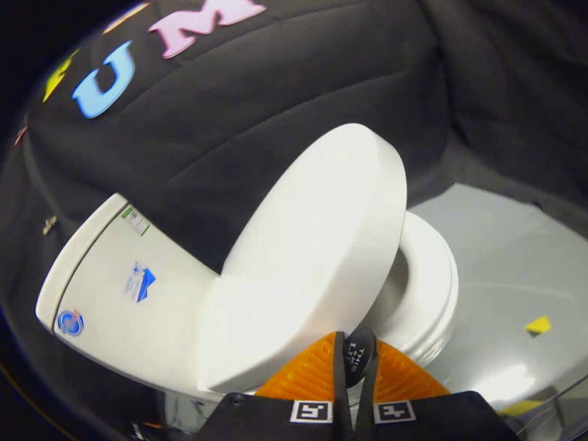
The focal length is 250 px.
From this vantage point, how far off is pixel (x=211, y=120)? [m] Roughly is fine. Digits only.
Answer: 0.73
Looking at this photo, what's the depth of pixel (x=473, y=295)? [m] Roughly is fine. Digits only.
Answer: 0.49
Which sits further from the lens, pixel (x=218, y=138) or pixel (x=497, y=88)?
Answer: pixel (x=218, y=138)
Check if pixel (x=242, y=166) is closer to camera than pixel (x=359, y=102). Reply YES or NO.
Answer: NO
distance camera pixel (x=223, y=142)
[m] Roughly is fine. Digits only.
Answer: 0.78
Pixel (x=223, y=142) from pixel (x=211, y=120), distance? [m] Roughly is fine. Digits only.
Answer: 0.10
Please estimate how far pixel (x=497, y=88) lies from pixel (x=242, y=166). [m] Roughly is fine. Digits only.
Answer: 0.89
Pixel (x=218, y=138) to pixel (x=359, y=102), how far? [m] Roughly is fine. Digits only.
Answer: 0.48
